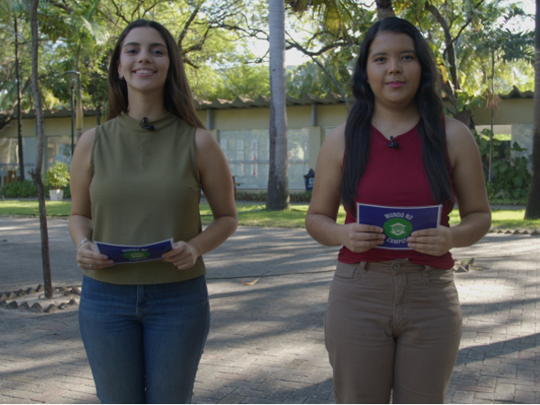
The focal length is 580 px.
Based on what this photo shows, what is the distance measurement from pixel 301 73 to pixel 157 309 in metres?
44.4

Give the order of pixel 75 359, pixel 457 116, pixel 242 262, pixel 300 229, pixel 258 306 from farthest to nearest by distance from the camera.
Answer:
pixel 457 116 → pixel 300 229 → pixel 242 262 → pixel 258 306 → pixel 75 359

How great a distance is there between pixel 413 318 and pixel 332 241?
16.1 inches

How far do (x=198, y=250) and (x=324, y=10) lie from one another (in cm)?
929

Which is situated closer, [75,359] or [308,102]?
[75,359]

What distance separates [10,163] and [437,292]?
32.7 m

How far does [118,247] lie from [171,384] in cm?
55

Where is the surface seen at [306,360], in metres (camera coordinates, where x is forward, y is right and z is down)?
(4.44, 0.28, 1.20)

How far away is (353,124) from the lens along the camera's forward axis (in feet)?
7.41

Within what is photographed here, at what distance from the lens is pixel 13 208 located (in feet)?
65.9

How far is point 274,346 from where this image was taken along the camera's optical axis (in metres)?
4.80

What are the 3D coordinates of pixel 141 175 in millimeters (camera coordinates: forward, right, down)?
(2228, -488, -101)

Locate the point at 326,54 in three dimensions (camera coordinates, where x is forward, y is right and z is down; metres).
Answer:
(31.51, 3.03, -7.98)

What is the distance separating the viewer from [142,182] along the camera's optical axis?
87.2 inches

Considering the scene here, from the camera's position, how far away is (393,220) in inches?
78.2

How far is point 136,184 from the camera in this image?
2.21 metres

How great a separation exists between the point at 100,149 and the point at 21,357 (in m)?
2.92

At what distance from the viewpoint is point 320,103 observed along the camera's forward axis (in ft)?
76.8

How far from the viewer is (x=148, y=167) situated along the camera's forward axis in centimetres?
225

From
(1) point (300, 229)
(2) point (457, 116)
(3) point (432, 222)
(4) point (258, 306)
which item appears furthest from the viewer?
(2) point (457, 116)

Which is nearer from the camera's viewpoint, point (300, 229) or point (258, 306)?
point (258, 306)

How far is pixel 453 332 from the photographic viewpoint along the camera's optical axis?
211cm

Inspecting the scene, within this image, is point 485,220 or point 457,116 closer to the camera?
point 485,220
